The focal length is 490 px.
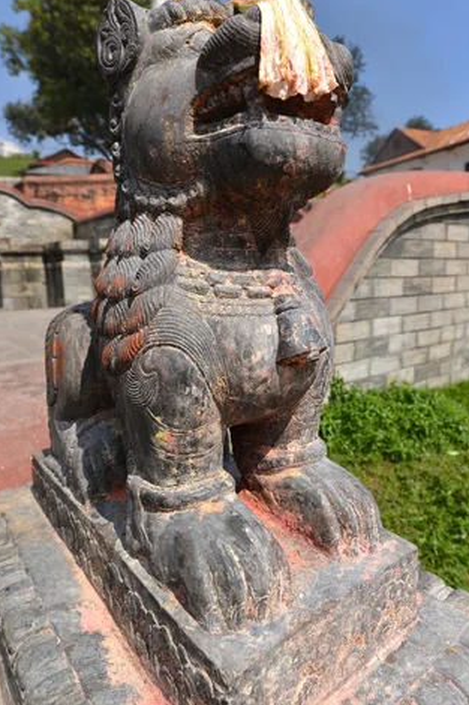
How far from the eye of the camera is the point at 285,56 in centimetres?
92

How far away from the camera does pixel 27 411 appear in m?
2.80

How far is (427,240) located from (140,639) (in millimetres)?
3774

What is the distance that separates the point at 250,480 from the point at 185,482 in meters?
0.36

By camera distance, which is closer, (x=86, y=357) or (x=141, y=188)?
(x=141, y=188)

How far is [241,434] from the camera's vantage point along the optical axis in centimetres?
148

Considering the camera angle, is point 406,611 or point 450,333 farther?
point 450,333

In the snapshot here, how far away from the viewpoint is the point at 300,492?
53.7 inches

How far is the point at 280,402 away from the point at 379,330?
113 inches

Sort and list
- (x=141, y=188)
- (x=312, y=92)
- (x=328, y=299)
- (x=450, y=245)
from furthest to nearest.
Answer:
(x=450, y=245) → (x=328, y=299) → (x=141, y=188) → (x=312, y=92)

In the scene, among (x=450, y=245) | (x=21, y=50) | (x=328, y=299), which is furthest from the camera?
(x=21, y=50)

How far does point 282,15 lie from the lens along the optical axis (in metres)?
0.95

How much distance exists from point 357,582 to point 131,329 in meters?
0.83

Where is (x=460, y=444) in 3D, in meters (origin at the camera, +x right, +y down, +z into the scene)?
(1.62, 0.66, 3.50)

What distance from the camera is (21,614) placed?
1415 mm

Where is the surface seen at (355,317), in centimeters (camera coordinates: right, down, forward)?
(92, -27, 373)

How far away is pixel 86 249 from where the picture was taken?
8.92 meters

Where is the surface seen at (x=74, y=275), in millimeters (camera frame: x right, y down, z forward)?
(-2908, -1406, 8999)

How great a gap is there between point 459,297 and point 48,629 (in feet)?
14.3

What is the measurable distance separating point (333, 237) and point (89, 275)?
6447mm

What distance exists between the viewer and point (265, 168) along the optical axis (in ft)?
3.30

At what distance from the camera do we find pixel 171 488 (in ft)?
3.93

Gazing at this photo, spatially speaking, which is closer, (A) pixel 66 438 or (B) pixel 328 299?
(A) pixel 66 438
